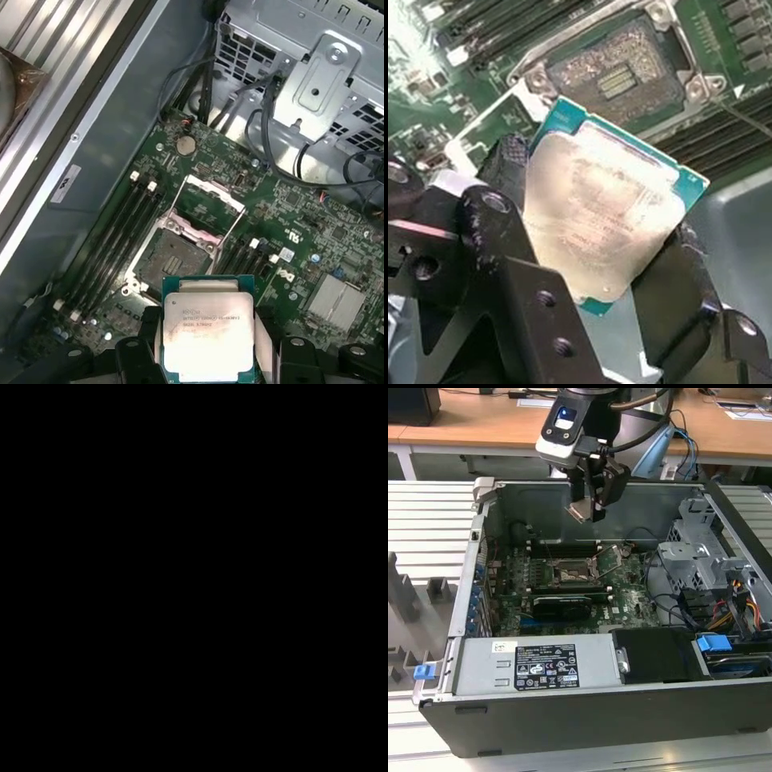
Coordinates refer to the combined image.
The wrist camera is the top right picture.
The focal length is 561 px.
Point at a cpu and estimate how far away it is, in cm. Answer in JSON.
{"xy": [592, 210], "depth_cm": 14.3}
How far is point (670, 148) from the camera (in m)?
0.319
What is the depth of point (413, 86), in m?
0.305
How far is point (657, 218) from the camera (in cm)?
14.4
